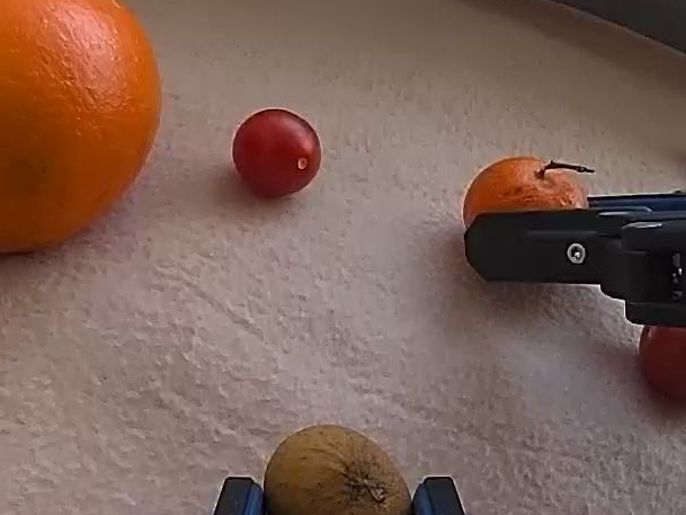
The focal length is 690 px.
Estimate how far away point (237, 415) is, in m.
0.142
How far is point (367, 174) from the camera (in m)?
0.212
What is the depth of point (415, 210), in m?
0.207
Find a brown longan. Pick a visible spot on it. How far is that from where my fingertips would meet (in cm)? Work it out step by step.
Where the fingertips would meet: at (338, 500), depth ~ 13.1 cm
Brown longan: at (339, 496), depth ~ 11.3 cm
Forward = object depth - fingertip depth = 11.3 - 13.1 = -1.8 cm
Right of the fingertips ~ 0.0 cm
Down from the fingertips ~ -0.5 cm
Distance = sqrt(forward**2 + right**2 + down**2) = sqrt((-1.8)**2 + 0.0**2 + (-0.5)**2) = 1.9 cm
